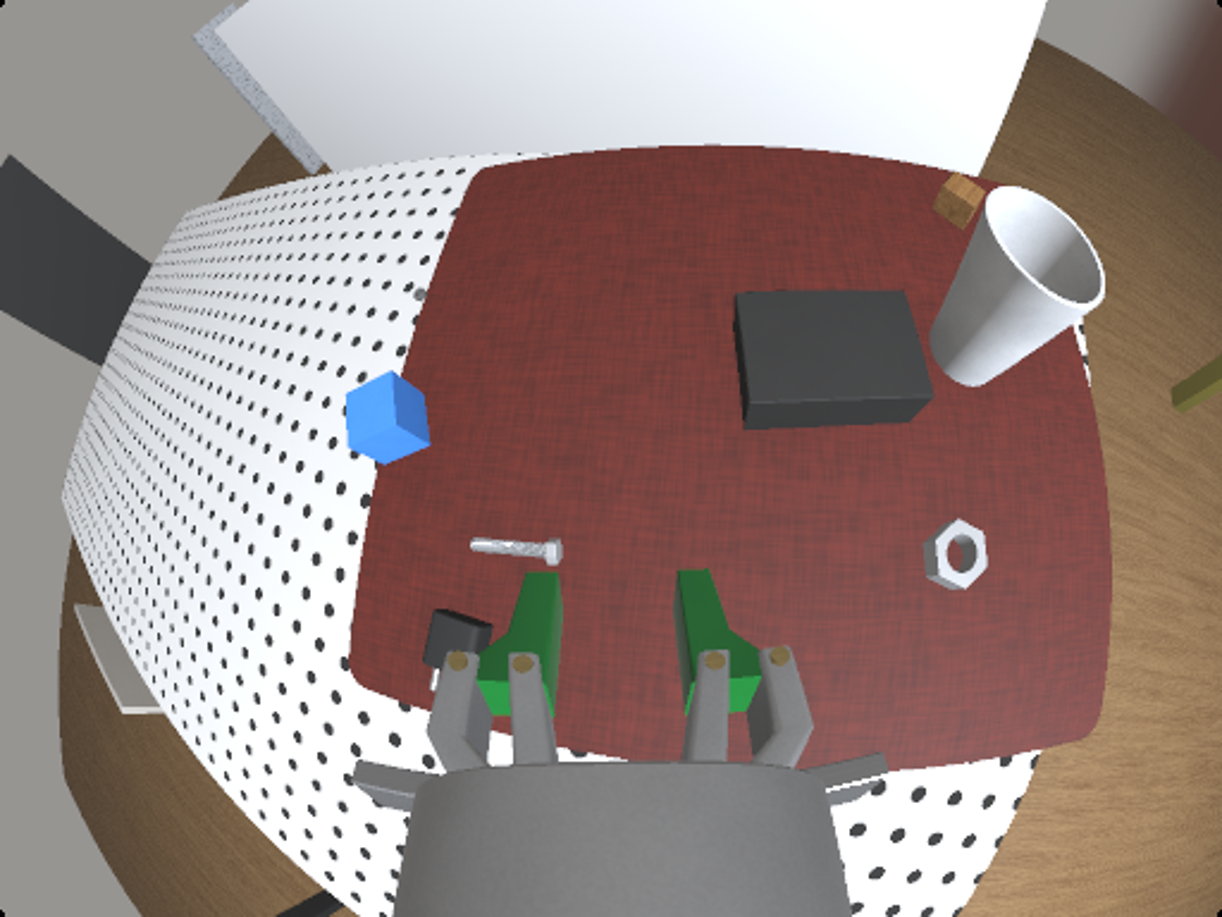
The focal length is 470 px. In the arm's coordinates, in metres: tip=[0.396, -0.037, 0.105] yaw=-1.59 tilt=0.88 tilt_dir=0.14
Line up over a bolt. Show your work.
Bolt: at (521, 548)
Going straight down, the gripper lands at: (660, 593)
Offset right in the image ≈ -0.074 m
Offset up in the image ≈ 0.026 m
Image right, in the arm's axes = (cos(yaw), sin(yaw)) = (cos(-1.59), sin(-1.59)) = (-0.019, -1.000)
Image up, in the arm's axes = (-sin(yaw), cos(yaw)) = (1.000, -0.019)
Move = offset right × image right + offset up × image up = -0.074 × (-0.019, -1.000) + 0.026 × (1.000, -0.019) = (0.027, 0.074) m
New position = tip + move = (0.396, -0.037) + (0.027, 0.074) = (0.423, 0.037) m
Length of the move = √(0.027² + 0.074²) = 0.079 m
Already lined up (within 0.02 m)? 0.079 ≥ 0.02, so no
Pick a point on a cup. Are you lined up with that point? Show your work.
Cup: at (1003, 297)
Going straight down, the gripper lands at: (660, 593)
Offset right in the image ≈ 0.177 m
Offset up in the image ≈ 0.113 m
Image right, in the arm's axes = (cos(yaw), sin(yaw)) = (cos(-1.59), sin(-1.59)) = (-0.019, -1.000)
Image up, in the arm's axes = (-sin(yaw), cos(yaw)) = (1.000, -0.019)
Move = offset right × image right + offset up × image up = 0.177 × (-0.019, -1.000) + 0.113 × (1.000, -0.019) = (0.110, -0.179) m
New position = tip + move = (0.396, -0.037) + (0.110, -0.179) = (0.506, -0.216) m
Length of the move = √(0.110² + (-0.179)²) = 0.210 m
Lined up (within 0.02 m)? 0.210 ≥ 0.02, so no
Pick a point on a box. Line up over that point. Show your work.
Box: at (829, 359)
Going straight down, the gripper lands at: (660, 593)
Offset right in the image ≈ 0.094 m
Offset up in the image ≈ 0.108 m
Image right, in the arm's axes = (cos(yaw), sin(yaw)) = (cos(-1.59), sin(-1.59)) = (-0.019, -1.000)
Image up, in the arm's axes = (-sin(yaw), cos(yaw)) = (1.000, -0.019)
Move = offset right × image right + offset up × image up = 0.094 × (-0.019, -1.000) + 0.108 × (1.000, -0.019) = (0.106, -0.096) m
New position = tip + move = (0.396, -0.037) + (0.106, -0.096) = (0.502, -0.133) m
Length of the move = √(0.106² + (-0.096)²) = 0.143 m
Already lined up (within 0.02 m)? 0.143 ≥ 0.02, so no
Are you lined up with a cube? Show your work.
Cube: at (385, 419)
Going straight down, the gripper lands at: (660, 593)
Offset right in the image ≈ -0.155 m
Offset up in the image ≈ 0.098 m
Image right, in the arm's axes = (cos(yaw), sin(yaw)) = (cos(-1.59), sin(-1.59)) = (-0.019, -1.000)
Image up, in the arm's axes = (-sin(yaw), cos(yaw)) = (1.000, -0.019)
Move = offset right × image right + offset up × image up = -0.155 × (-0.019, -1.000) + 0.098 × (1.000, -0.019) = (0.101, 0.153) m
New position = tip + move = (0.396, -0.037) + (0.101, 0.153) = (0.497, 0.116) m
Length of the move = √(0.101² + 0.153²) = 0.183 m
Lined up (within 0.02 m)? 0.183 ≥ 0.02, so no
